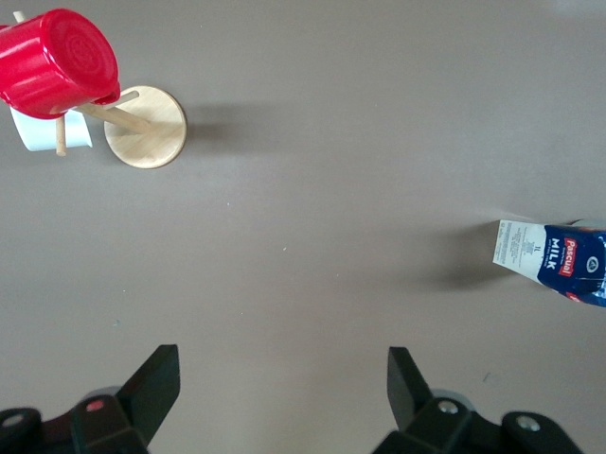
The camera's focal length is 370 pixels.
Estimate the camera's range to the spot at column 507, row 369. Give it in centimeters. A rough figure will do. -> Looks like 61 cm.
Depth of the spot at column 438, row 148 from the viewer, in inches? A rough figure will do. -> Roughly 23 in from the viewpoint.
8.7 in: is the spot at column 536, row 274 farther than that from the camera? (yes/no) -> Yes.
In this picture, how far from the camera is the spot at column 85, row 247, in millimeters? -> It's roughly 596 mm from the lens.
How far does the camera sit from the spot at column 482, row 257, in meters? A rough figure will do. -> Its depth is about 0.59 m.
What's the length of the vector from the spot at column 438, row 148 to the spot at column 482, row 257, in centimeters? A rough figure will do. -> Best guess: 19 cm.
